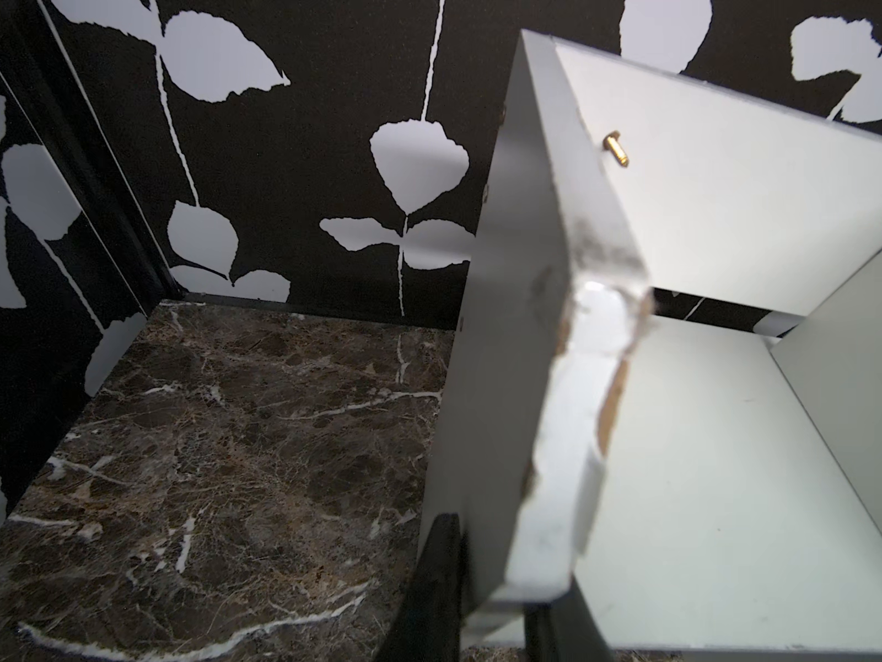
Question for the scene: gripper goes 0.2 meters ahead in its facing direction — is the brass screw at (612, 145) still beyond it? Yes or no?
no

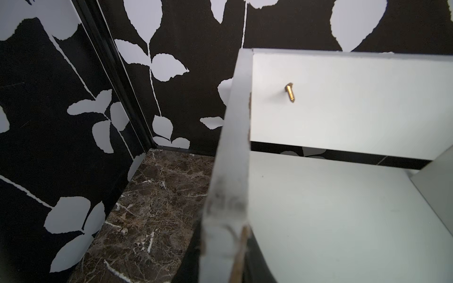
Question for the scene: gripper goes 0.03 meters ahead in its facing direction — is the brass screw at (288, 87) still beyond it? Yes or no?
yes

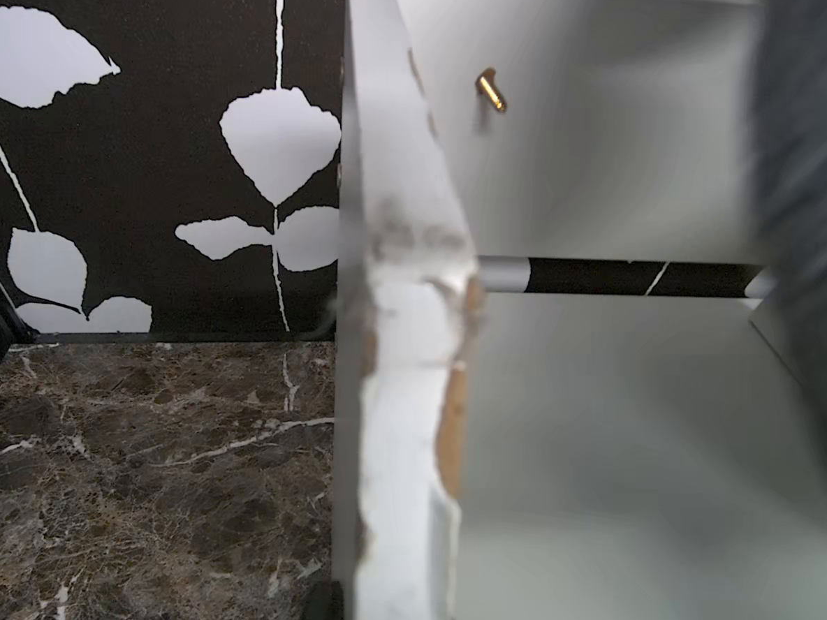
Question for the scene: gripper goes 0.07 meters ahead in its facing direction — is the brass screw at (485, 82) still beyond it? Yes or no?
yes

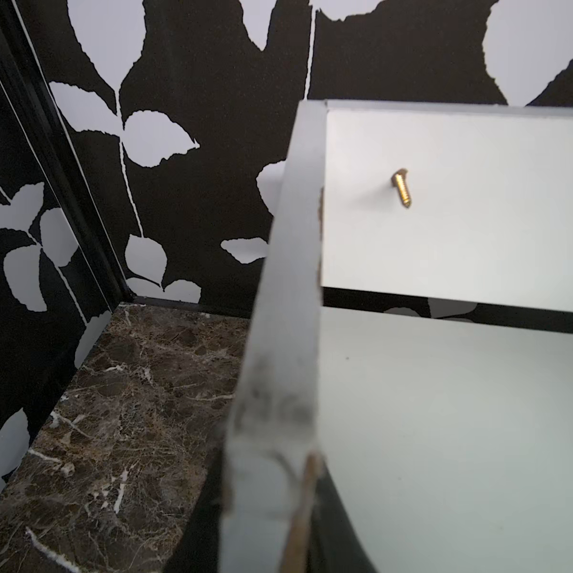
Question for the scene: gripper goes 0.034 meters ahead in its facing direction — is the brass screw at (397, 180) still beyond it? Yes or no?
yes

